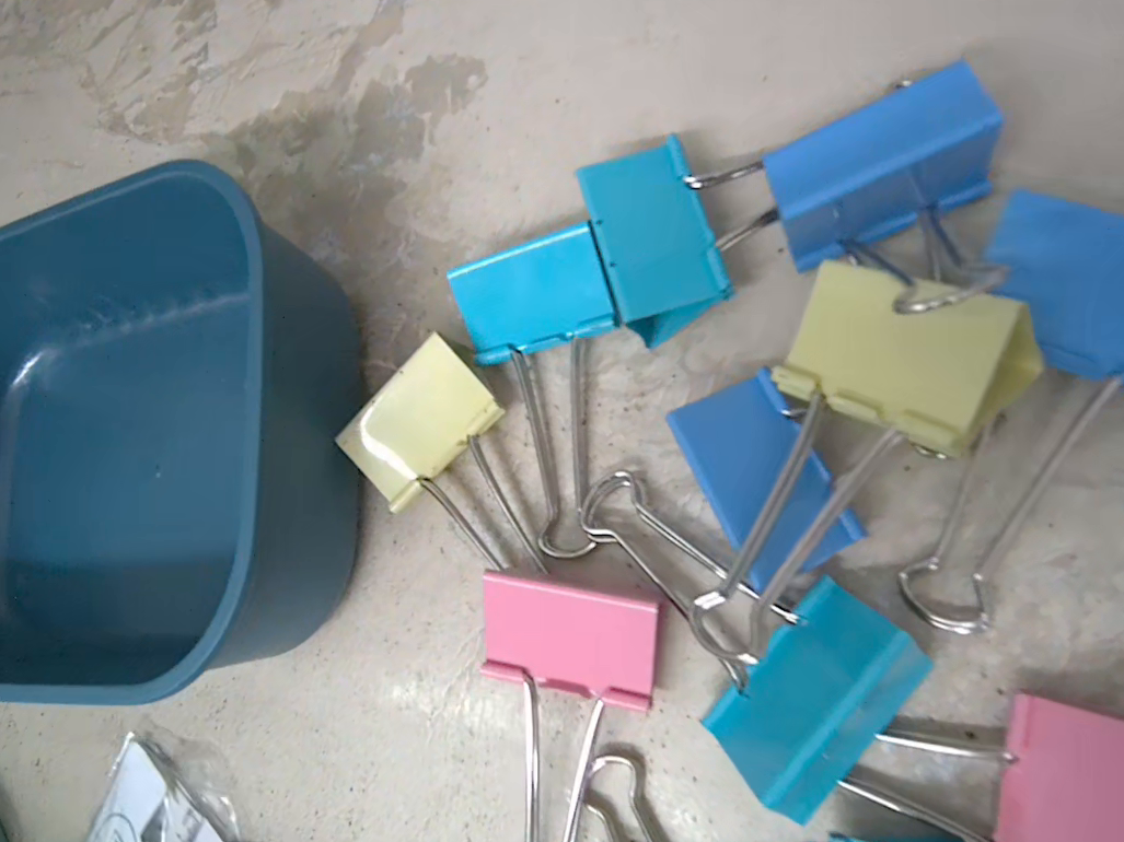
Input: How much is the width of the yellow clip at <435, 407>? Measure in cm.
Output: 3.3 cm.
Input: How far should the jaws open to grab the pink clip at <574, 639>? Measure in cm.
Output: 3.1 cm.
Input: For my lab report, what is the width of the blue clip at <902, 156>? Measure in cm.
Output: 3.3 cm.
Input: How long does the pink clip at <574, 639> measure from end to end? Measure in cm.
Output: 5.3 cm.
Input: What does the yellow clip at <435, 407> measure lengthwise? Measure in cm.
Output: 4.9 cm.
